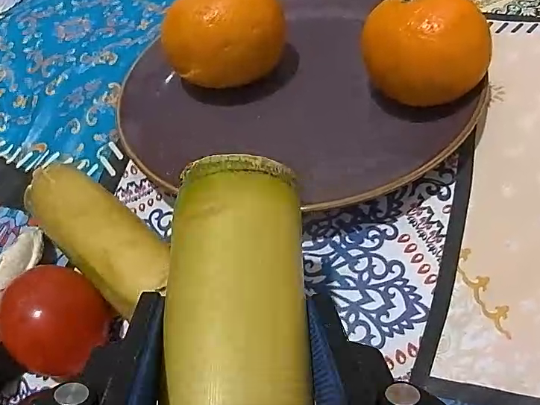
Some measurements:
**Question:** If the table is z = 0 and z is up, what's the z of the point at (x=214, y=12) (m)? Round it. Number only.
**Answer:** 0.05

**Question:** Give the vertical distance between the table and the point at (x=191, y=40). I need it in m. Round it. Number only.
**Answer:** 0.04

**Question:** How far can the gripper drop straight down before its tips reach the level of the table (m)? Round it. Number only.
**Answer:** 0.05

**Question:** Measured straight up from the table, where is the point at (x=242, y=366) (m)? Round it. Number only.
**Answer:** 0.08

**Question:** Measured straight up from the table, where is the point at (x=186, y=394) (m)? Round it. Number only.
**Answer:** 0.08

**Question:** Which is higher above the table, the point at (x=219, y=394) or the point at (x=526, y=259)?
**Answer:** point at (x=219, y=394)

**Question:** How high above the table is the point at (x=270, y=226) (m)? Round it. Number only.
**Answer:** 0.07

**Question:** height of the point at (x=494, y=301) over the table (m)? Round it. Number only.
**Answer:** 0.00

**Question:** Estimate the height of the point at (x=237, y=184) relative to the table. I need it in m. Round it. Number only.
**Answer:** 0.08

